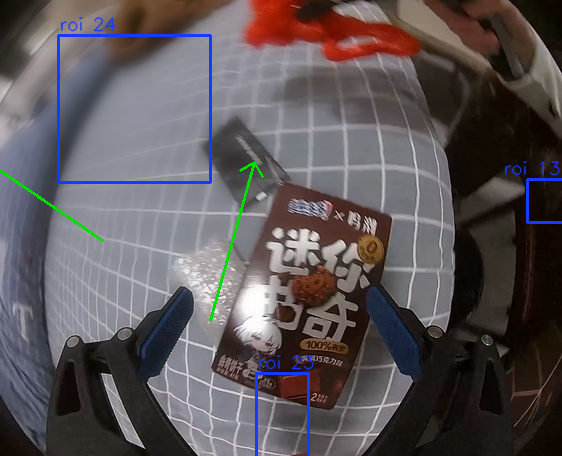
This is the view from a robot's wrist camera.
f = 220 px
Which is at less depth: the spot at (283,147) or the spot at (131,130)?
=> the spot at (283,147)
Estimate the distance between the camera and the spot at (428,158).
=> about 185 millimeters
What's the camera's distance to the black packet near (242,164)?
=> about 226 millimeters
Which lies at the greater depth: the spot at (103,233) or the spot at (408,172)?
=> the spot at (103,233)
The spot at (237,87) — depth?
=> about 258 millimeters
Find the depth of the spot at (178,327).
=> about 85 millimeters
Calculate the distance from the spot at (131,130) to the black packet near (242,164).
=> about 291 millimeters
